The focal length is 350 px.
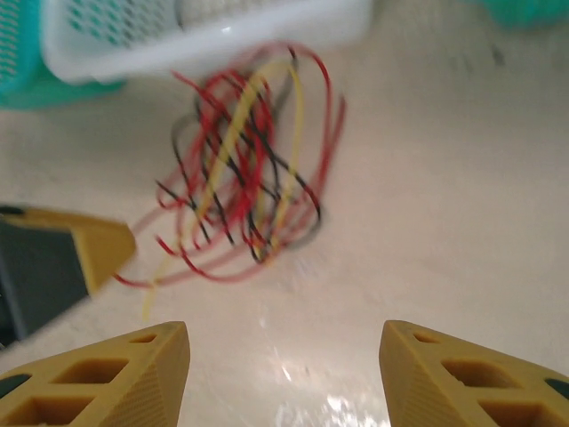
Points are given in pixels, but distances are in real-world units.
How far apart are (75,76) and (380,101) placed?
22.1 cm

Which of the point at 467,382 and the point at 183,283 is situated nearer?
the point at 467,382

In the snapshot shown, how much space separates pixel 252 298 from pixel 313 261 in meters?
0.064

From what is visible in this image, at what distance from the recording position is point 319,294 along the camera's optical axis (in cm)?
26.7

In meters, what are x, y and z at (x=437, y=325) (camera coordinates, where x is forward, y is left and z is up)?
(0.229, -0.102, -0.075)

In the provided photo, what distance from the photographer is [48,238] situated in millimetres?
166

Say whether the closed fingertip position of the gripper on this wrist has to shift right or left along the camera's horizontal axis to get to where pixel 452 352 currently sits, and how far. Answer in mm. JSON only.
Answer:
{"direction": "right", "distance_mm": 35}

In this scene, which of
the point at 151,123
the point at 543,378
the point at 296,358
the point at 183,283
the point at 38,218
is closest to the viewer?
the point at 543,378

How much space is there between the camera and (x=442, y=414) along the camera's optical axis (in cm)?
6.1

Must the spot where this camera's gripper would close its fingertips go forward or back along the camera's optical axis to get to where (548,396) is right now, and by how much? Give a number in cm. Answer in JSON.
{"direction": "back", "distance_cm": 3.5}

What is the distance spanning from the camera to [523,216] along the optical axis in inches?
8.27

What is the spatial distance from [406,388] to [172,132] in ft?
1.059

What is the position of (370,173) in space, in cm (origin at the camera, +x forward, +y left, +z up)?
(25.4, -6.4, 2.7)

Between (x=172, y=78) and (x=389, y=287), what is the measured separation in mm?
283

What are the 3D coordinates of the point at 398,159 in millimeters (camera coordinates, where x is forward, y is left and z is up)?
(245, -81, 36)

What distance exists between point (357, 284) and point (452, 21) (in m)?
0.190

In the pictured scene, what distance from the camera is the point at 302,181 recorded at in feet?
0.908

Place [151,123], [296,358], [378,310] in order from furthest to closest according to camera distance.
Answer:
[151,123] > [296,358] > [378,310]

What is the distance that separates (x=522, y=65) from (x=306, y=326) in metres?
0.228

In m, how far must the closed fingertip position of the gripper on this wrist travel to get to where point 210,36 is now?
0.168

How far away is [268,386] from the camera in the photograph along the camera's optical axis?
283mm

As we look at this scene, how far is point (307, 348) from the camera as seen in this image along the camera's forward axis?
26.9cm

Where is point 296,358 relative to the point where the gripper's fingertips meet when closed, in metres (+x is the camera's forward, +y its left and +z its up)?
(0.180, -0.010, -0.081)

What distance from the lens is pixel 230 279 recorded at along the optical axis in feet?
1.001

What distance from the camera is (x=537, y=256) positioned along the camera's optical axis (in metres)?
0.206

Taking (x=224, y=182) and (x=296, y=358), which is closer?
(x=296, y=358)

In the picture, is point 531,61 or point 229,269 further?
point 229,269
